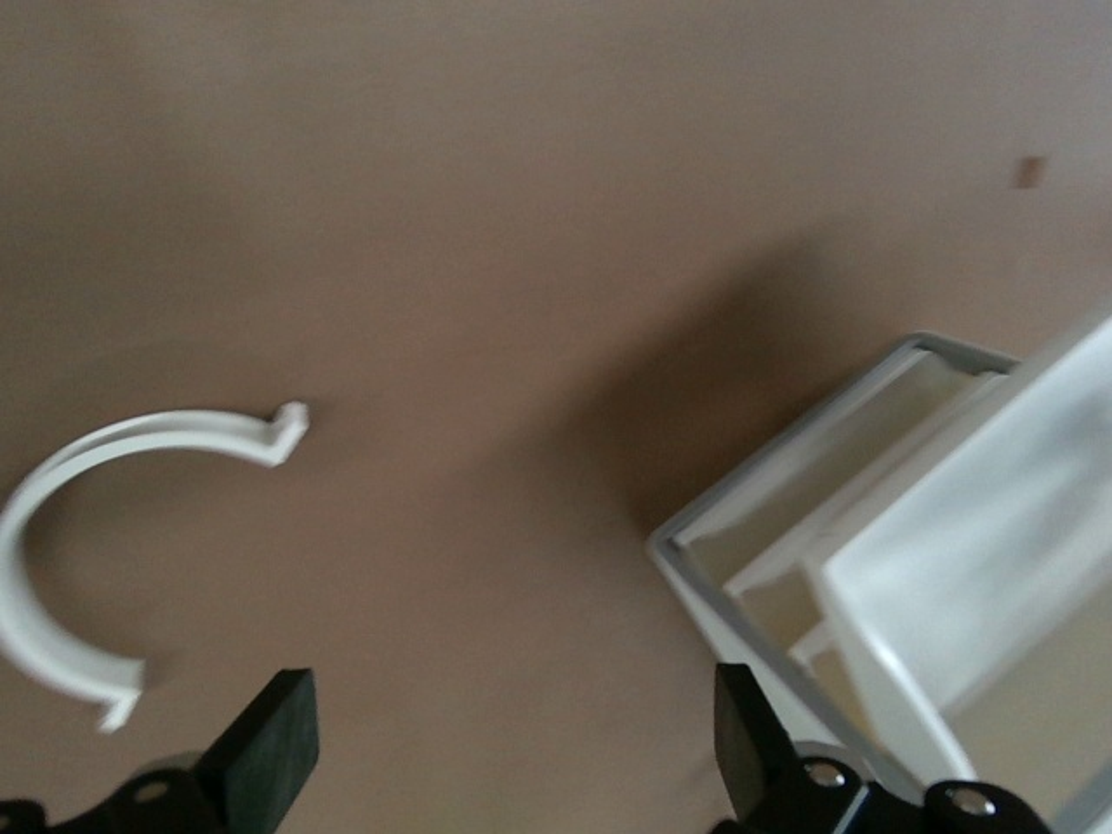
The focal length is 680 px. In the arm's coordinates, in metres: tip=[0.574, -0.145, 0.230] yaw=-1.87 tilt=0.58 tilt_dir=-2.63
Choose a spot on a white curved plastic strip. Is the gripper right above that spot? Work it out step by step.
White curved plastic strip: at (54, 475)
Where the gripper would land: (348, 362)
Error right in the image ≈ -0.138 m
Error up in the image ≈ -0.024 m
Image right, in the arm's axes = (cos(yaw), sin(yaw)) = (cos(-1.87), sin(-1.87)) = (-0.295, -0.956)
Image up, in the arm's axes = (-sin(yaw), cos(yaw)) = (0.956, -0.295)
Move = error right * image right + error up * image up = -0.138 * (-0.295, -0.956) + (-0.024) * (0.956, -0.295) = (0.018, 0.139) m
New position = tip + move = (0.574, -0.145) + (0.018, 0.139) = (0.592, -0.006) m
Distance to move = sqrt(0.018^2 + 0.139^2) = 0.140 m
Lined up (within 0.02 m)? 0.140 >= 0.02, so no
